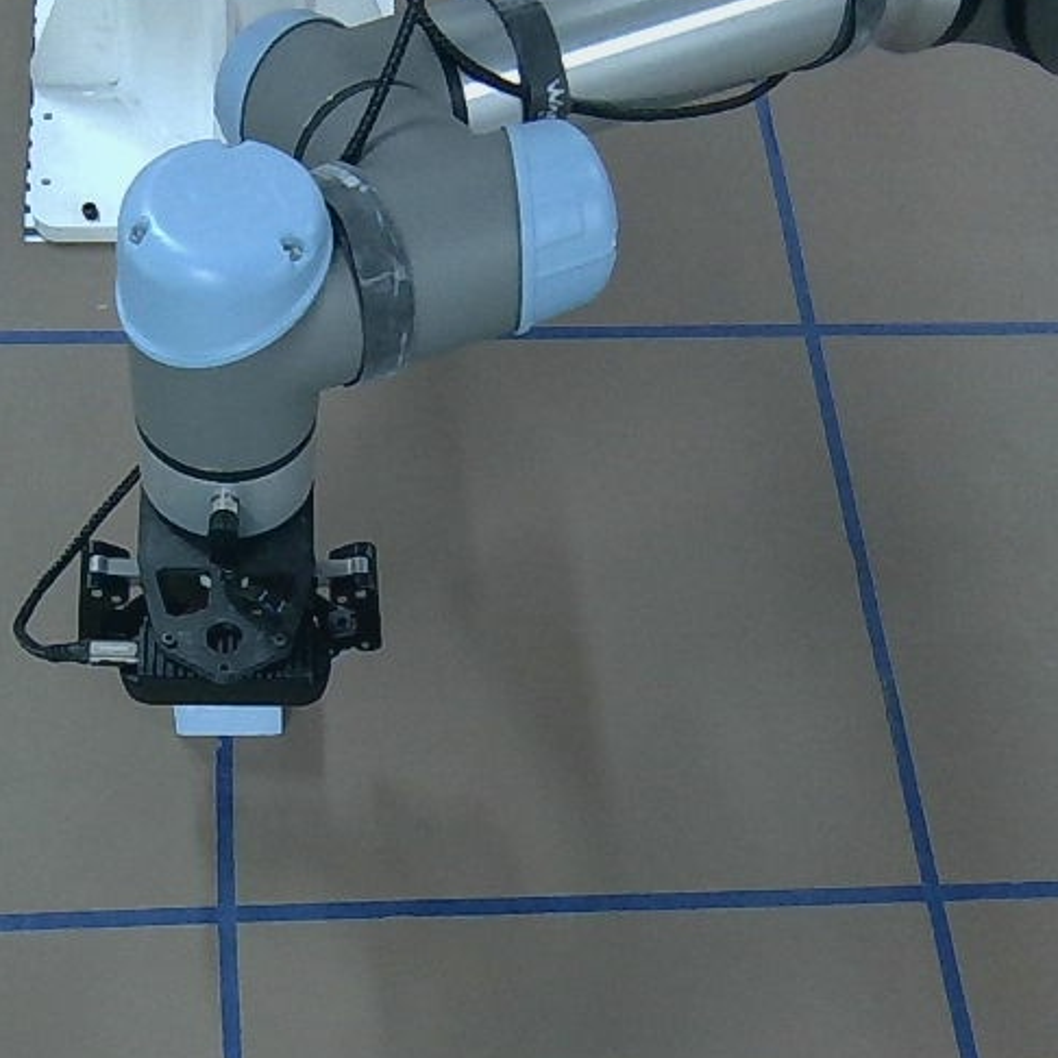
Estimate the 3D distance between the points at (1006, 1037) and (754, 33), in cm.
53.8
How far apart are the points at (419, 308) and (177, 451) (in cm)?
10.9
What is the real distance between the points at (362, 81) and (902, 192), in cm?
61.5
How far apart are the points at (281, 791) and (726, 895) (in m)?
0.260
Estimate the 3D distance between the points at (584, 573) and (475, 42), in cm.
35.8
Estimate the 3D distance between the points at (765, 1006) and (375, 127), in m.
0.507
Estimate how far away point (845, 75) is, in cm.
112.7
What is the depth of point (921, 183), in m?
1.082
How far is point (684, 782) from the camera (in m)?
0.882
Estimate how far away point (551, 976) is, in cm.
83.0
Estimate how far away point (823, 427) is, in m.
0.994
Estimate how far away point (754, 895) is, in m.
0.854
